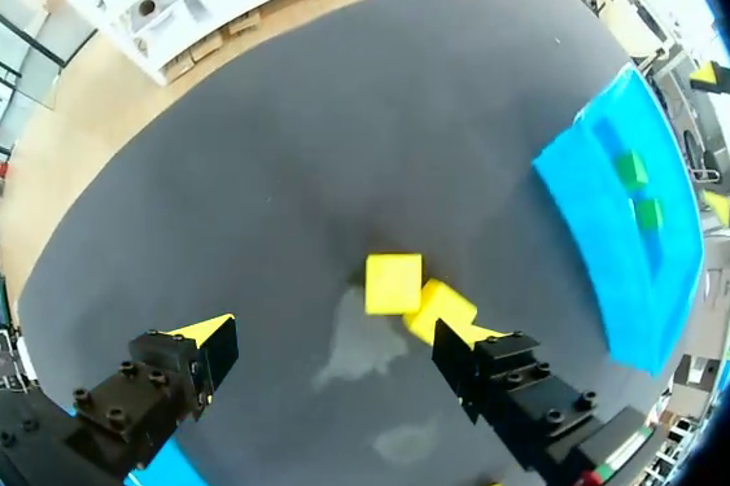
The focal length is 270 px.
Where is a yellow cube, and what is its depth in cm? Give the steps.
Position in the image: (392, 274)
Edges: (394, 254), (394, 314)
Apparent size = 314 - 254 = 60 px
Physical size: about 3.4 cm
Depth = focal length * physical size / apparent size = 270 * 3.4 / 60 = 15.3 cm
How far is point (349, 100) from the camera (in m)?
0.196
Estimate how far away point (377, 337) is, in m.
0.170
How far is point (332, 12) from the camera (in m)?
0.213
